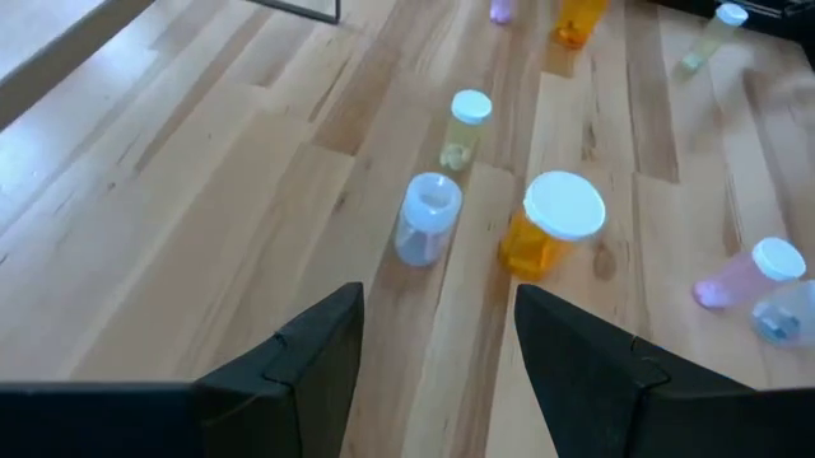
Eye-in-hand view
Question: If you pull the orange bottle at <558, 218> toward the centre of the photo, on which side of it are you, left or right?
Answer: left

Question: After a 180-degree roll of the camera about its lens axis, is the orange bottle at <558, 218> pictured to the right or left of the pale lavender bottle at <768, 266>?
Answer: right

